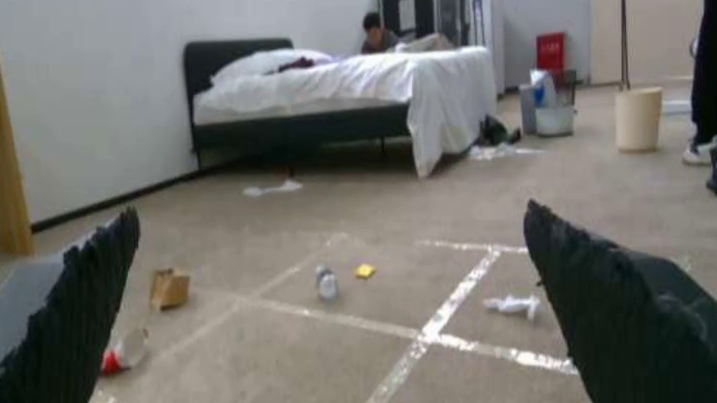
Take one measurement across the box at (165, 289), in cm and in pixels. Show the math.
Actual span ≈ 12.8 cm
Edges: (152, 288), (189, 292)
Apparent span = sqrt((189 - 152)^2 + (292 - 288)^2) = 37 px
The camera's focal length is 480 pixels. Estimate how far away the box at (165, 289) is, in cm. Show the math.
Distance = focal length * actual span / apparent span = 480 * 12.8 / 37 = 166.1 cm
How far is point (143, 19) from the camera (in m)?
3.526
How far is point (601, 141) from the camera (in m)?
2.946
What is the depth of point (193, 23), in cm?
389.9
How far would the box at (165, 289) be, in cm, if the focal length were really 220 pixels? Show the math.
Distance = focal length * actual span / apparent span = 220 * 12.8 / 37 = 76.1 cm
